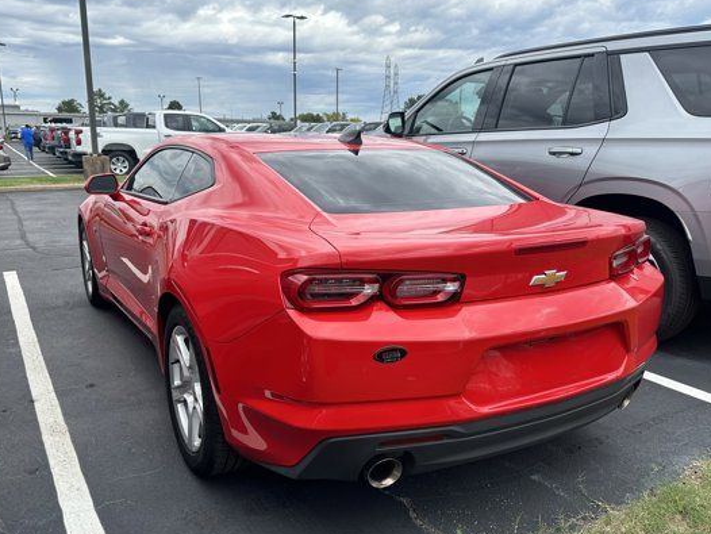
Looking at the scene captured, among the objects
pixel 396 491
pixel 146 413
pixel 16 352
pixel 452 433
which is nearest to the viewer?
pixel 452 433

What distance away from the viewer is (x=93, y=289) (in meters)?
5.21

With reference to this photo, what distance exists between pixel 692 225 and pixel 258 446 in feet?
10.0

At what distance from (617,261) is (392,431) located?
123 centimetres

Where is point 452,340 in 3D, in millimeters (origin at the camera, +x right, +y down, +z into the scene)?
(312, 236, 2074)

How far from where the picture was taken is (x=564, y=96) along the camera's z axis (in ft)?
16.1

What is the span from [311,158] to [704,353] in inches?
120

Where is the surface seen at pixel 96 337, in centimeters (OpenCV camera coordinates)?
(-187, 51, 462)

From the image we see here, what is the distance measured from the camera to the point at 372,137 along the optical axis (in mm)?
3949

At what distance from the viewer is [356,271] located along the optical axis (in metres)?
2.08

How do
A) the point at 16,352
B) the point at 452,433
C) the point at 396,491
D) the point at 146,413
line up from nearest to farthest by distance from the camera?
1. the point at 452,433
2. the point at 396,491
3. the point at 146,413
4. the point at 16,352

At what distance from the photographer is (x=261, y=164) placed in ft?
9.75

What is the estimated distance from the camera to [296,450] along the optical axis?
2.12 metres

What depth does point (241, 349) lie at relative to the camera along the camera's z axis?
7.39ft

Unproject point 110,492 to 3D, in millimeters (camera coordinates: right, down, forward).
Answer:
(-1037, 954, 2684)

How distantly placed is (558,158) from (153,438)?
3.39 meters

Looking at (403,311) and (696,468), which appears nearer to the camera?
(403,311)

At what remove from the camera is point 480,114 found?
5624 millimetres

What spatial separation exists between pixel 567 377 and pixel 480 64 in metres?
4.07

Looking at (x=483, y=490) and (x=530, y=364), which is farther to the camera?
(x=483, y=490)

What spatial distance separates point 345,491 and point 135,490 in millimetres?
891

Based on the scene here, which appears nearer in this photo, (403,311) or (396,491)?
(403,311)

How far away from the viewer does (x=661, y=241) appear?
4.16m
